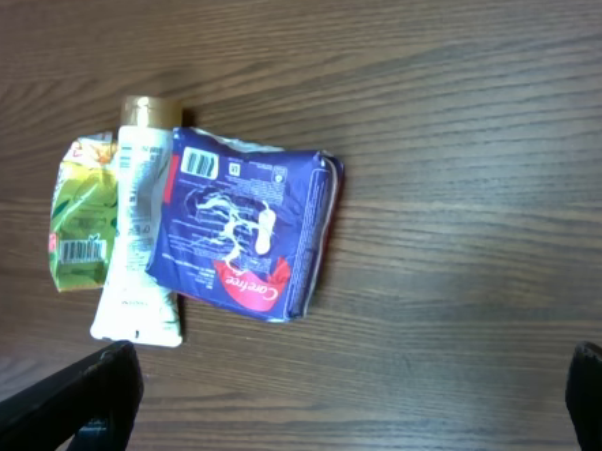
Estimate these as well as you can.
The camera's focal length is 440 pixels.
<question>Distance-wise, which is closer to the fingertips: the purple pack near <251, 192> or the packet near <85, 192>?</question>
<answer>purple pack</answer>
<question>Say whether the barcode near <78, 251> is less than 80 cm from the pincer tips. (Y/N)</question>
<answer>Y</answer>
